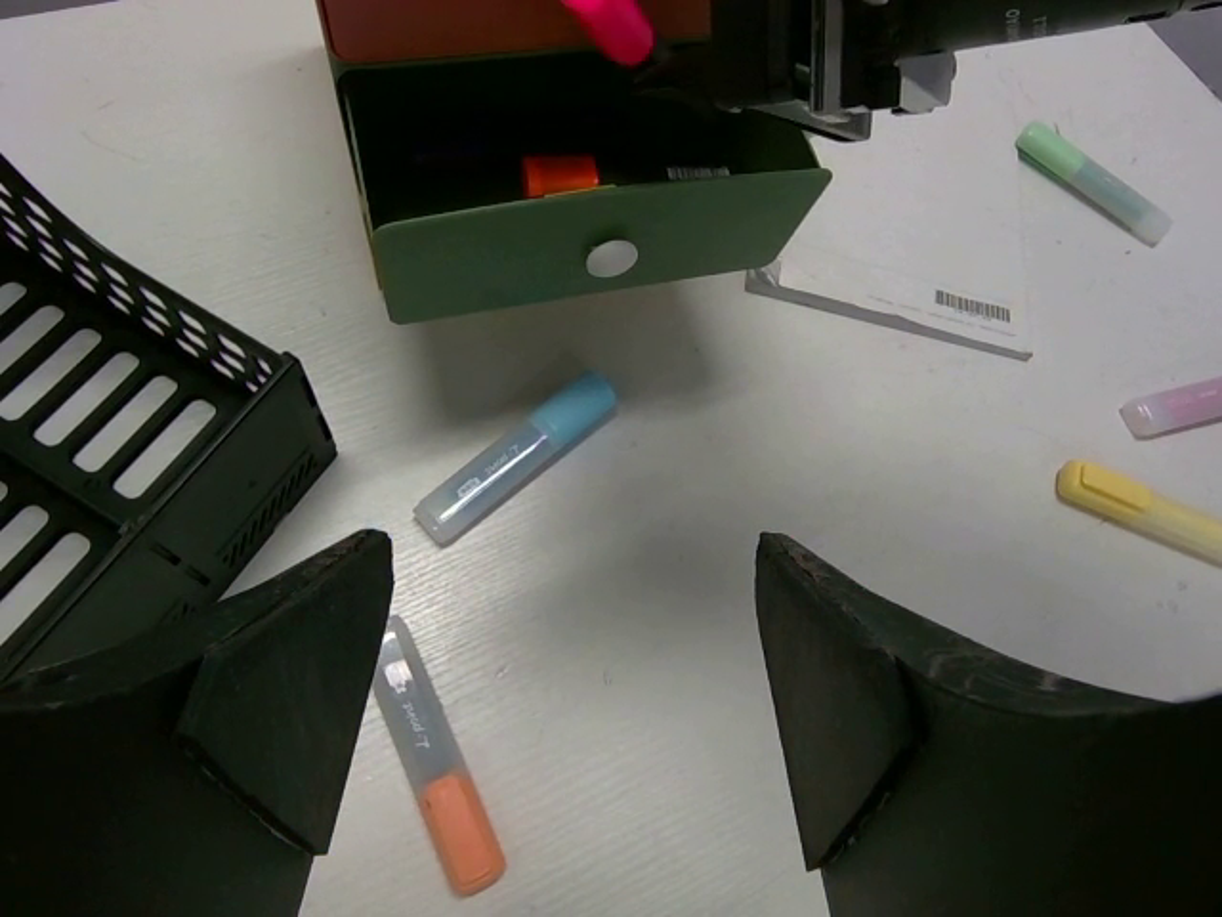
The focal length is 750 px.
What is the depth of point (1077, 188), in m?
0.52
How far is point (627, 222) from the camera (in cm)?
29.2
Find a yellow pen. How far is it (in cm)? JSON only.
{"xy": [1093, 488], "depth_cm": 41.2}
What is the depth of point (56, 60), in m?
0.44
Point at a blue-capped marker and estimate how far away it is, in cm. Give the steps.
Position in the image: (562, 421)
Edge pixels: (426, 529), (608, 384)
Apparent size = sqrt((608 - 426)^2 + (529 - 384)^2) = 233 px
Actual size: about 11.8 cm
Depth = focal length * actual size / apparent size = 750 * 11.8 / 233 = 38.0 cm
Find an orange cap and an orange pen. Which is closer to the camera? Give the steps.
Orange cap: at (548, 172), depth: about 33.4 cm
Orange pen: at (461, 830), depth: about 30.4 cm
Depths: 30.4 < 33.4
Answer: orange pen
